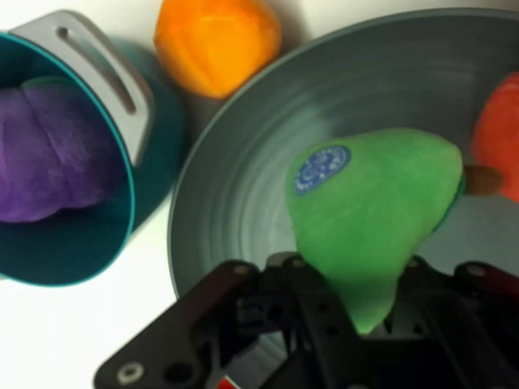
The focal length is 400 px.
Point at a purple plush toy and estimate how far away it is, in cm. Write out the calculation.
Position in the image: (25, 157)
Opposite edges: (7, 88), (46, 217)
Size in the image = sqrt((46 - 7)**2 + (217 - 88)**2) = 135 px
Actual size ~ 6.3 cm
Distance from the camera = focal length * actual size / size in the image = 400 * 6.3 / 135 = 18.7 cm
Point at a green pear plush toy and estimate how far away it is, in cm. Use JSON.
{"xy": [371, 179], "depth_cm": 12.9}
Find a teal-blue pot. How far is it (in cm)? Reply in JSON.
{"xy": [57, 248], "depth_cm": 20.8}
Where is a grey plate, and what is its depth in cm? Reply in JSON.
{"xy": [230, 211], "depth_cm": 23.2}
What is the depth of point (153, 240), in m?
0.263
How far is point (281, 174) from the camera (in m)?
0.219
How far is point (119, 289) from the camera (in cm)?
28.6
